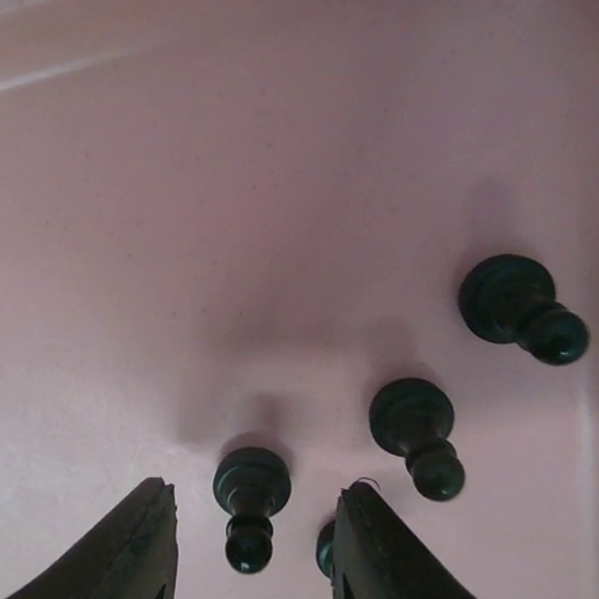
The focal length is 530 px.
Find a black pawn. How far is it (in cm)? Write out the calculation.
Pixel: (507, 304)
Edge pixels: (464, 282), (588, 330)
Size in the image = sqrt((588 - 464)**2 + (330 - 282)**2) = 133 px
True size ~ 2.2 cm
Distance from the camera = focal length * true size / size in the image = 530 * 2.2 / 133 = 8.8 cm
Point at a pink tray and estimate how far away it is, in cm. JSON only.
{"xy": [138, 233], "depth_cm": 9.2}
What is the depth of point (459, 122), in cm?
8.4
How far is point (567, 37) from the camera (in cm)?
7.8
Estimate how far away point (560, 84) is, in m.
0.081
